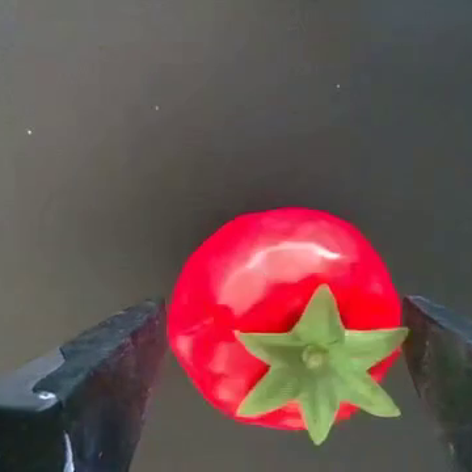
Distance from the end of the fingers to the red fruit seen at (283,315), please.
About 0.3 inches.
